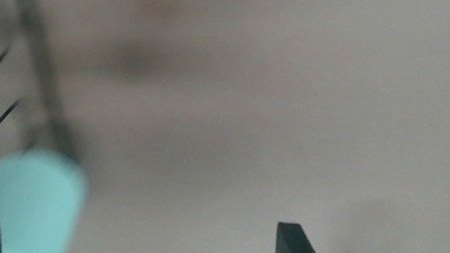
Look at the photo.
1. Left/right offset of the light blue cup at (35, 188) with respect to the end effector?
left 3.5 in
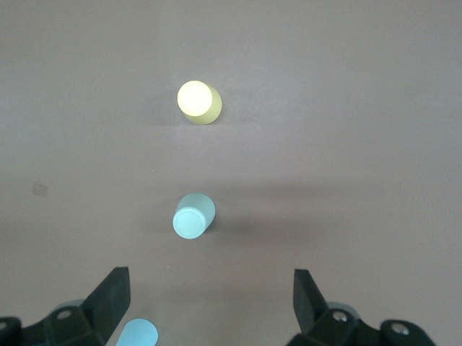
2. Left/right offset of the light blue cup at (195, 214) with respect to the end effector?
left 1.9 in
